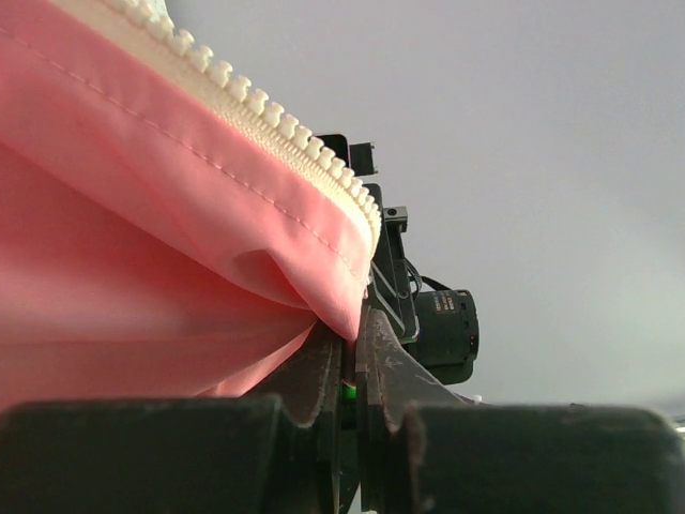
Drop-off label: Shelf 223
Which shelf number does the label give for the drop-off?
Shelf 223

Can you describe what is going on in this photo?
A dark gripper is pinching the edge of a piece of pink material that has a cream zipper along it. Behind it there is some black mechanical equipment with a cylindrical part, against a plain grey background.

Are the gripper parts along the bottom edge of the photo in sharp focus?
No, the dark gripper parts along the bottom edge look blurry.

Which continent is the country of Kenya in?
Kenya is in Africa.

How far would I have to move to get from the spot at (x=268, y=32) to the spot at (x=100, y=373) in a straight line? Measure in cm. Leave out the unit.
58.2

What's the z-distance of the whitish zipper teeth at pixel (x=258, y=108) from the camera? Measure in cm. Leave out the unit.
9.8

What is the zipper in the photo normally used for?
A zipper is used to open and close an item such as a bag or a piece of clothing.

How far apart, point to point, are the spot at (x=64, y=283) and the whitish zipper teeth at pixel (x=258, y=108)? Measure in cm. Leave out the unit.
6.9

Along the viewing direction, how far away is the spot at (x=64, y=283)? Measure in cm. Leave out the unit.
12.0

